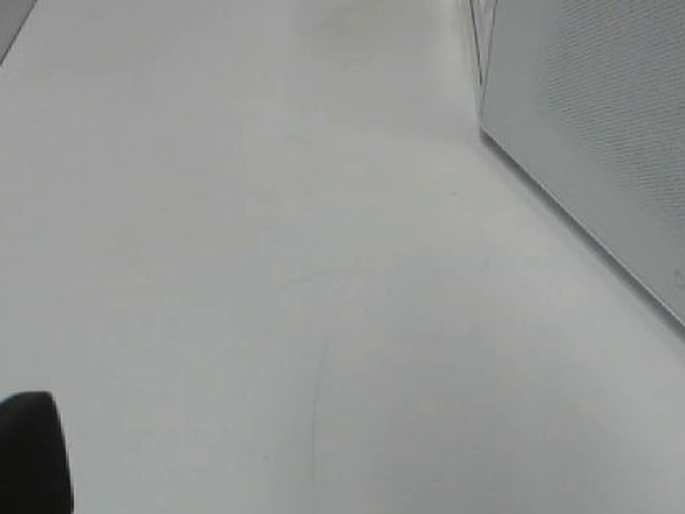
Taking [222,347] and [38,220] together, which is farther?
[38,220]

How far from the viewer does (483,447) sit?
0.40m

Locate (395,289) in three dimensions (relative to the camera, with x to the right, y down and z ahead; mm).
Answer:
(30, 19, 464)

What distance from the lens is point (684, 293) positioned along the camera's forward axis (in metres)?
0.42

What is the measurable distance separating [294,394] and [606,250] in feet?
0.67

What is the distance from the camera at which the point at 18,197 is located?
522 mm

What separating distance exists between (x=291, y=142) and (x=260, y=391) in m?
0.19

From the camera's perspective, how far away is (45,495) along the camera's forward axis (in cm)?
11.7

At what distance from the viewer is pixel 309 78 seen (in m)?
0.59

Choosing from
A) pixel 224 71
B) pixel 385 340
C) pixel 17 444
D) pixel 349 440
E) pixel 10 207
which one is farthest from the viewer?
pixel 224 71

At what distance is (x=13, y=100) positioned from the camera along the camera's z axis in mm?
584

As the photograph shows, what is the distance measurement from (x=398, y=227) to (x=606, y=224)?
0.405 ft

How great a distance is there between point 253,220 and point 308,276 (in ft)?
0.19

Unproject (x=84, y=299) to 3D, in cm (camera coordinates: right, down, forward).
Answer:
(-14.4, 2.4, 46.6)

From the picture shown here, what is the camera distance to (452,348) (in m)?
0.44

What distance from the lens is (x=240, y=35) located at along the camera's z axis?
2.073 feet

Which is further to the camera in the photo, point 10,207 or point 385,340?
point 10,207

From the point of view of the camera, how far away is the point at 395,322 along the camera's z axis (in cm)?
45.0

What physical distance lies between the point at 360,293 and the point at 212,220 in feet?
0.35

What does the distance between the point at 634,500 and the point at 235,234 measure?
26.5cm

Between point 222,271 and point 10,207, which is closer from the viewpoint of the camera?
point 222,271

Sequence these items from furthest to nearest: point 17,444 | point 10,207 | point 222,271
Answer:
point 10,207 → point 222,271 → point 17,444

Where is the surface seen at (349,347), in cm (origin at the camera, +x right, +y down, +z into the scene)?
(0.4, 4.9, 43.9)
